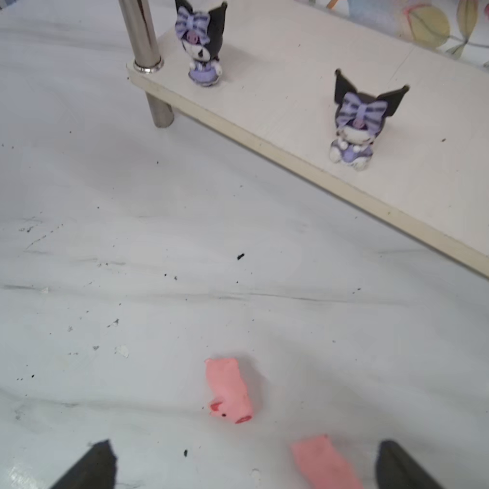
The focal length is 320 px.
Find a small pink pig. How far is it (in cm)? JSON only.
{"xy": [323, 465], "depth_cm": 20.6}
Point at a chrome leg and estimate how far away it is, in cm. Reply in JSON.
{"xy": [140, 39], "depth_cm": 30.1}
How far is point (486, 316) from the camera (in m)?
0.277
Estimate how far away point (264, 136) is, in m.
0.282
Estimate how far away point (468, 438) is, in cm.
23.7
